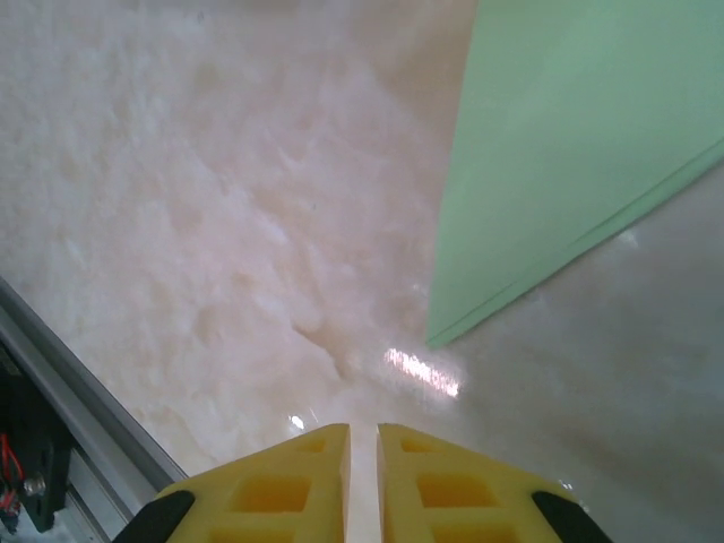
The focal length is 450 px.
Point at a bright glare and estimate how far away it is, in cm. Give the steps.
Pixel: (424, 371)
Edges: (388, 351), (458, 393)
Apparent size = sqrt((458 - 388)^2 + (393 - 351)^2) = 82 px
Actual size ≈ 2.2 cm
Depth = focal length * actual size / apparent size = 450 * 2.2 / 82 = 12.1 cm
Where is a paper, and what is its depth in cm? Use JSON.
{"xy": [588, 125], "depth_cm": 8.9}
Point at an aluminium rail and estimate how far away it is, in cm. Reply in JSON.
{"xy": [79, 373], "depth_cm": 24.2}
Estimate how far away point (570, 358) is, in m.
0.093
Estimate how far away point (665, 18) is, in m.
0.081
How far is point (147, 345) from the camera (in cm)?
19.6
